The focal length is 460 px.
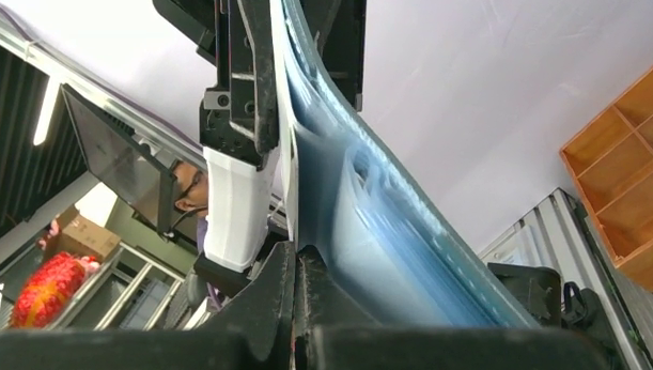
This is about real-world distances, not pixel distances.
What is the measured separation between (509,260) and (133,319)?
152.74 inches

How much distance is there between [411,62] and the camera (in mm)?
653

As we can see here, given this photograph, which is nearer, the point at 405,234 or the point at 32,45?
the point at 405,234

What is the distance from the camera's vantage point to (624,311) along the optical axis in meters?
0.496

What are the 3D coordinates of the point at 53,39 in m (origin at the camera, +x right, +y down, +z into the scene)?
(-0.437, -0.234, 0.721)

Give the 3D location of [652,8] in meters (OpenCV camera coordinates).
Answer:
(0.389, -0.211, 0.574)

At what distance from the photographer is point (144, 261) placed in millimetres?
4211

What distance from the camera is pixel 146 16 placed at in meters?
0.678

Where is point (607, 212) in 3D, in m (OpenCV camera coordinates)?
(0.311, 0.031, 0.524)

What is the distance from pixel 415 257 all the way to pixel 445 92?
0.609 metres

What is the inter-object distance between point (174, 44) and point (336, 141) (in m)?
0.666

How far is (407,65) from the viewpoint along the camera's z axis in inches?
25.83

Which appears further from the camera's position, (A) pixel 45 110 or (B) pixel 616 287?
(A) pixel 45 110

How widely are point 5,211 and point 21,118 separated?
3.154 feet

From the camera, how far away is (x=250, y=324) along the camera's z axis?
0.081m

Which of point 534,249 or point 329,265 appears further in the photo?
point 534,249

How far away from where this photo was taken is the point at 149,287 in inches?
162.34

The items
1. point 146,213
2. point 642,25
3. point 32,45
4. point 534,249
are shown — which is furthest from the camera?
point 146,213

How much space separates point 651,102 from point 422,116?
0.926 ft

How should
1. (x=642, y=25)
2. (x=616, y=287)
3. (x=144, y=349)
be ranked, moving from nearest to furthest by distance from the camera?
1. (x=144, y=349)
2. (x=616, y=287)
3. (x=642, y=25)

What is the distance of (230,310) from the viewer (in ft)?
0.294

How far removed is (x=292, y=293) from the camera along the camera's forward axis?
10.1cm

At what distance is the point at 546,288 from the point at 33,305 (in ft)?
12.511
